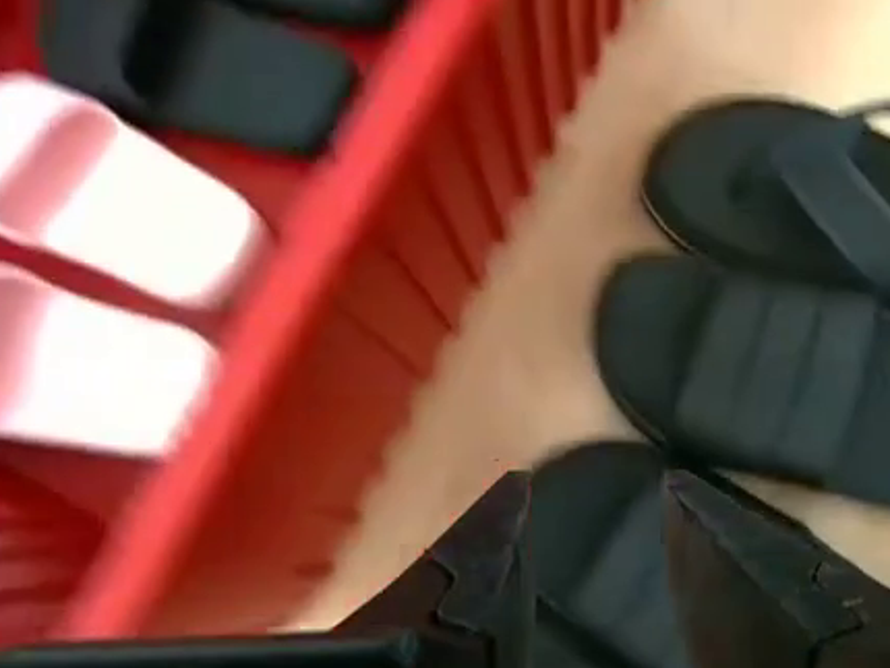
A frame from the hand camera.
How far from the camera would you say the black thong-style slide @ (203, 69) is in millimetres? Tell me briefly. It's about 419 mm away.
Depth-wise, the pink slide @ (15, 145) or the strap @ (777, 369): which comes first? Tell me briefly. I'd say the strap.
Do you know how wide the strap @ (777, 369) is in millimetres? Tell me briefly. That'd be about 74 mm.
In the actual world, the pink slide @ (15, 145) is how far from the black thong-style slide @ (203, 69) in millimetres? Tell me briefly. About 115 mm apart.
